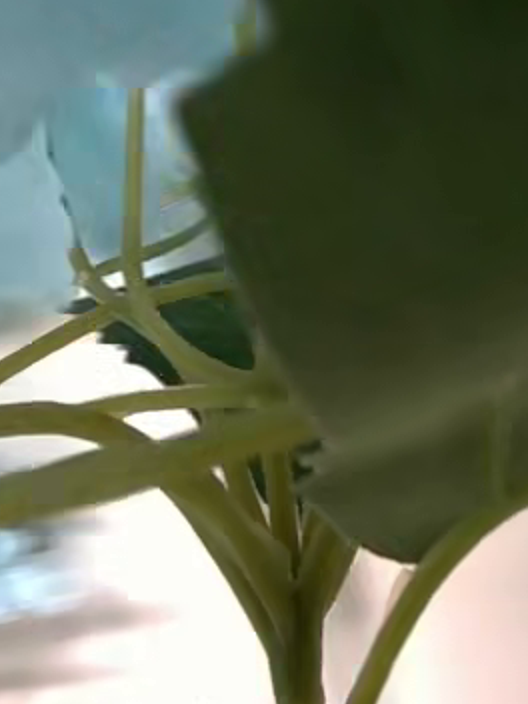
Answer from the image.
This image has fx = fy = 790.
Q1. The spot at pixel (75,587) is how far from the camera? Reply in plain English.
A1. It's about 13.2 inches away.

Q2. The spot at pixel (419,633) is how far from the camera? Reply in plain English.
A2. It's about 11.5 inches away.

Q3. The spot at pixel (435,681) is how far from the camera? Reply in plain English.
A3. It's about 11.5 inches away.

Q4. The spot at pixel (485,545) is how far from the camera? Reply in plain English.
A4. It's about 11.2 inches away.

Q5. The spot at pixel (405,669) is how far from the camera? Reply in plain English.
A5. It's about 11.6 inches away.

